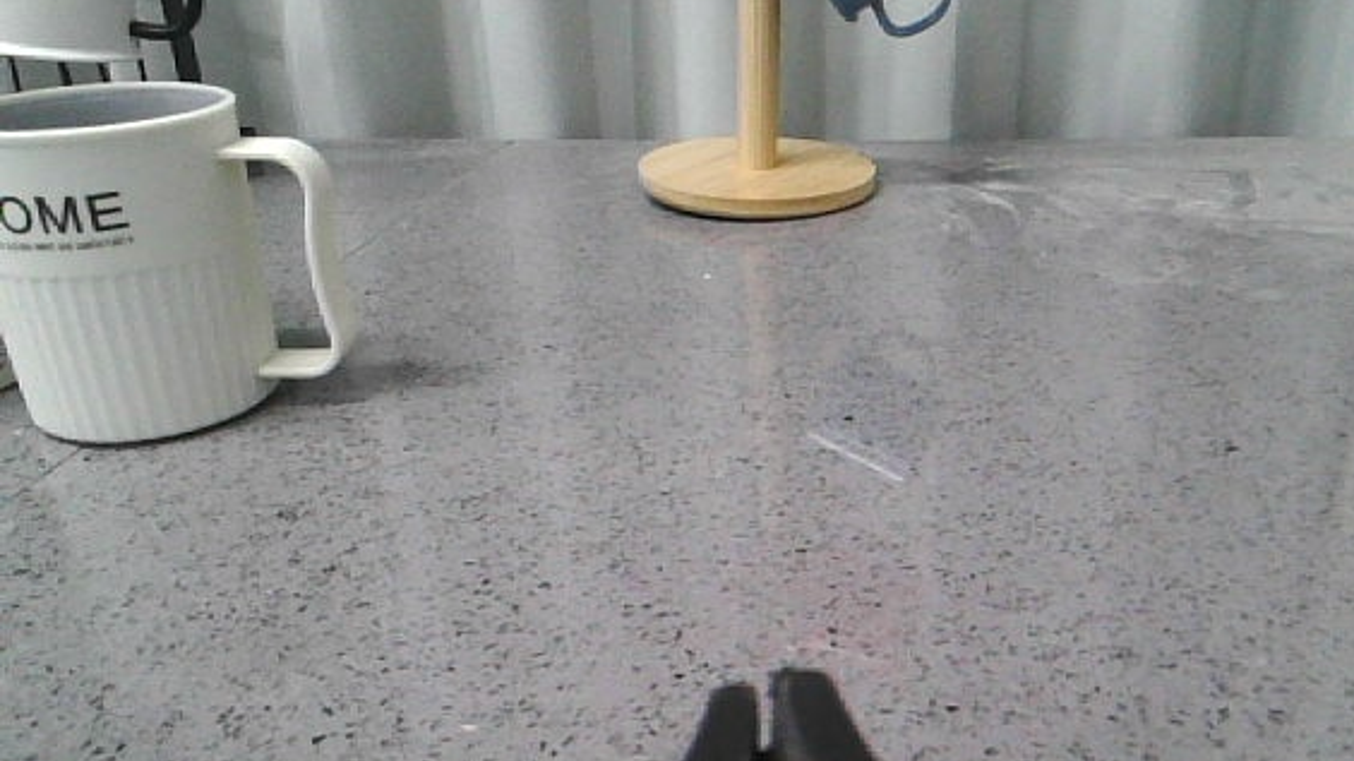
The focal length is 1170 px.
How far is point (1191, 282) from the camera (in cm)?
47.9
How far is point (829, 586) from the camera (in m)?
0.280
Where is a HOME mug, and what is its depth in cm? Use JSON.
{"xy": [133, 258], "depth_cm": 33.0}
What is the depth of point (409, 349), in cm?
42.5
